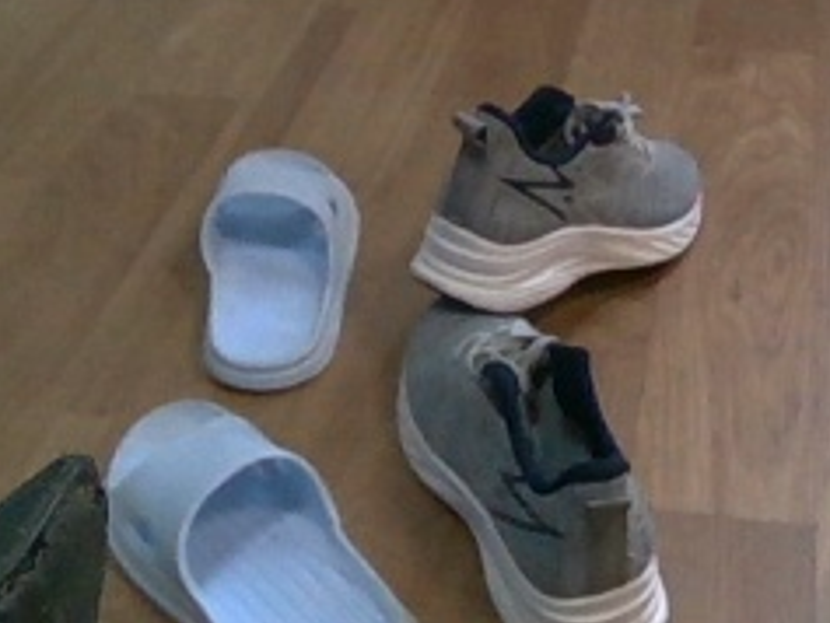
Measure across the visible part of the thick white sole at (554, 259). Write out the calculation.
Real size ≈ 17.7 cm
Opposite edges: (414, 267), (680, 253)
Apparent size = √((680 - 414)² + (267 - 253)²) = 266 px
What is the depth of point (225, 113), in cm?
112.5
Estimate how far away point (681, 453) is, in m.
0.806
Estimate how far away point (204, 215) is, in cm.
100.4
